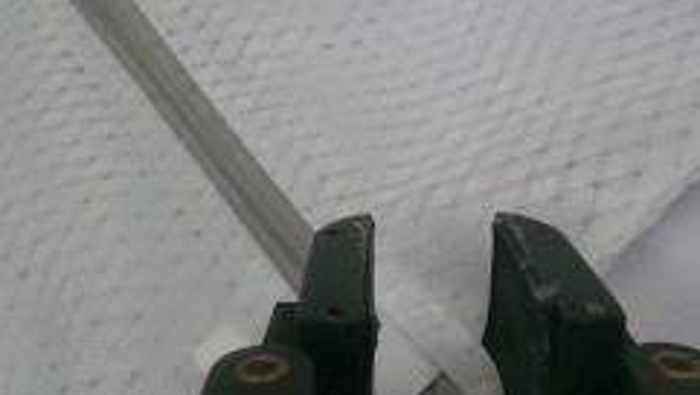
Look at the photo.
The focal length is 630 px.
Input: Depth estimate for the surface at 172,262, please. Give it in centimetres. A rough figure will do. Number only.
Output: 14
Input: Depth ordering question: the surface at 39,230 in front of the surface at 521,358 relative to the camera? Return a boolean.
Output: False
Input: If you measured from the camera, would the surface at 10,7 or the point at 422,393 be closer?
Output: point at 422,393
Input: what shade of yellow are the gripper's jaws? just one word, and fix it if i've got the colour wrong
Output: black
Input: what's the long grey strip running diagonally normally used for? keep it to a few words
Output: opening and closing fabric
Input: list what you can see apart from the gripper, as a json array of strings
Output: ["white mesh fabric", "grey zipper", "white ribbed tab"]
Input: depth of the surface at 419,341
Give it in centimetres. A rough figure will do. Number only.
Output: 11
